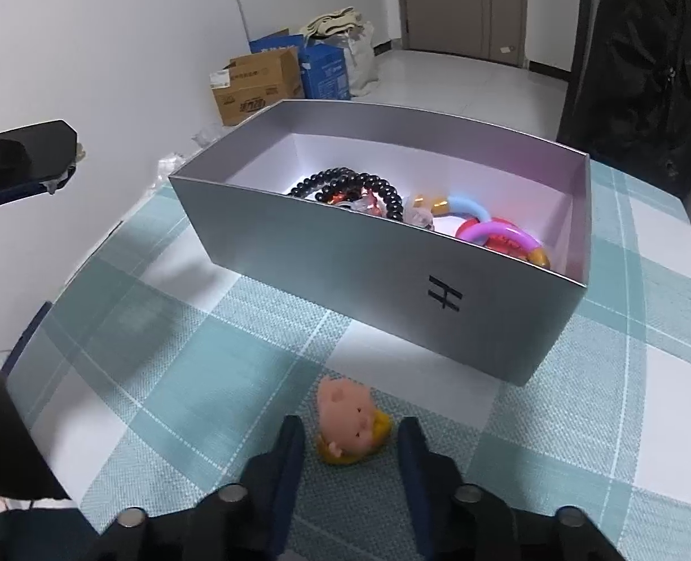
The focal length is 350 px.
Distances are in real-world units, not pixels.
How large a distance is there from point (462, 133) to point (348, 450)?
6.09 inches

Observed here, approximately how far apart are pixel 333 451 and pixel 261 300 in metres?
0.09

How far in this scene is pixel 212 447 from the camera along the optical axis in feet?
0.40

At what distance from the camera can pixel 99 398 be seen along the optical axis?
14.3cm

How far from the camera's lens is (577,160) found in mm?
131

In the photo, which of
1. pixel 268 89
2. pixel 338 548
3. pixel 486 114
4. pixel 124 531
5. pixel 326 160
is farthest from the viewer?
pixel 486 114

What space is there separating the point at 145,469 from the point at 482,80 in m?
2.02

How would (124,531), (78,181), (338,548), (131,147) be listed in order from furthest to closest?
(131,147), (78,181), (338,548), (124,531)

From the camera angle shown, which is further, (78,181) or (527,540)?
(78,181)

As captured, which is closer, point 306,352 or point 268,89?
point 306,352

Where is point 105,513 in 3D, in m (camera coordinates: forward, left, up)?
(0.102, 0.111, -0.098)

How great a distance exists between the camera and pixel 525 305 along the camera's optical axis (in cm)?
9.5

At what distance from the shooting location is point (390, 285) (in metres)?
0.12

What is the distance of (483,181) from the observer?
0.567 feet

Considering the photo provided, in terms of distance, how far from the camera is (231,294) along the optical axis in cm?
17.7

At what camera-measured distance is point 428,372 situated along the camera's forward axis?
0.439 ft

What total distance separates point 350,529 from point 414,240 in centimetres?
9.8

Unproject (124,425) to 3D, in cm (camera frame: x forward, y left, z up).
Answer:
(13.2, 10.7, -6.5)

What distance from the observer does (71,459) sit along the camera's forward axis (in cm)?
12.0

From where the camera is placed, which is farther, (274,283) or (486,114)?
(486,114)

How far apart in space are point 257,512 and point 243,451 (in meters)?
0.06

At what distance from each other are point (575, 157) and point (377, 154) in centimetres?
11.1

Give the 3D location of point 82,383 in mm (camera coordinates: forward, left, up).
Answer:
(150, 151, -51)
